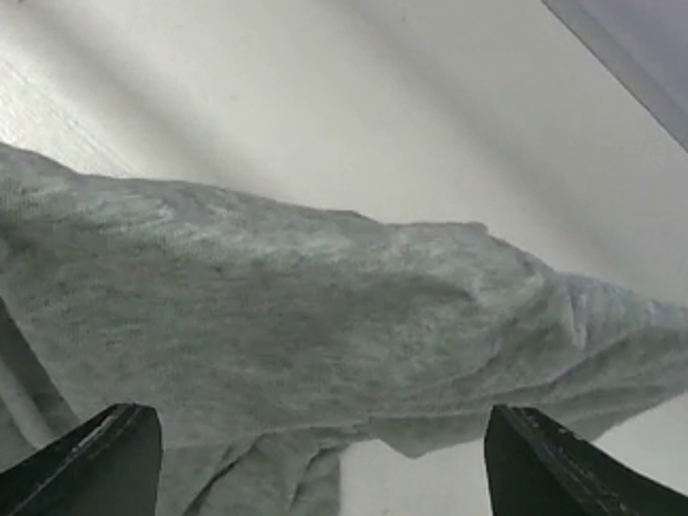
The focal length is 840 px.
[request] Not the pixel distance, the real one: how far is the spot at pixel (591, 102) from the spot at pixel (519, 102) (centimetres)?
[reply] It comes to 5.9 centimetres.
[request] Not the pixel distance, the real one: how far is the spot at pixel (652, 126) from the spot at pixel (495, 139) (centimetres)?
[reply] It comes to 13.1 centimetres.
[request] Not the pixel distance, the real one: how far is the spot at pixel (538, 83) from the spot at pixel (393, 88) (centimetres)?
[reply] It comes to 11.0 centimetres.
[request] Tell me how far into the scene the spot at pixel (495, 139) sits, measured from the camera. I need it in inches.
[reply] Depth: 22.5 inches.
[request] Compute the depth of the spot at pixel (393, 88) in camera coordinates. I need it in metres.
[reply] The depth is 0.553 metres.
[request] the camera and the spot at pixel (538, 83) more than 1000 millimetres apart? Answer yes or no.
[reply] no
